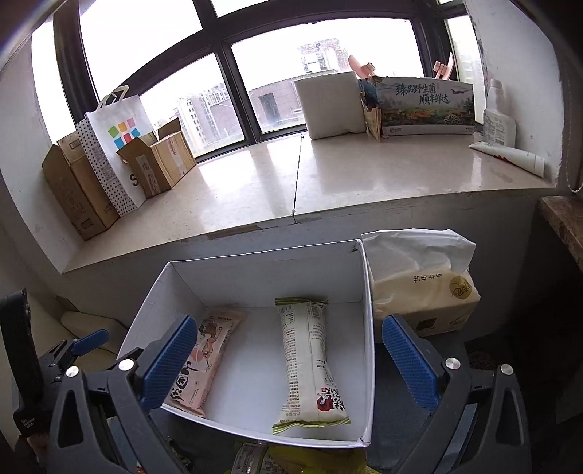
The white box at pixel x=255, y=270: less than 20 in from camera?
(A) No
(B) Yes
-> (B) Yes
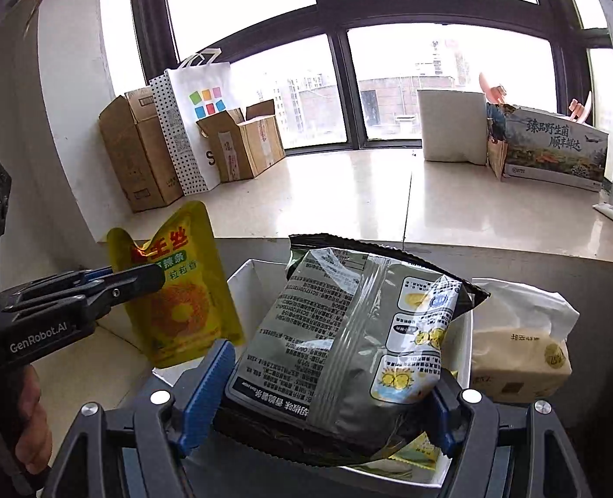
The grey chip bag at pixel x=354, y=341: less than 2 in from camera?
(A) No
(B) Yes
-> (A) No
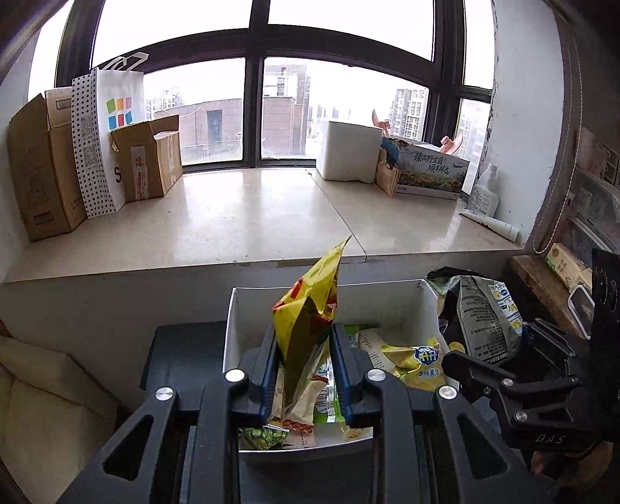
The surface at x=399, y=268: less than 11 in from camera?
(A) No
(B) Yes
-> (A) No
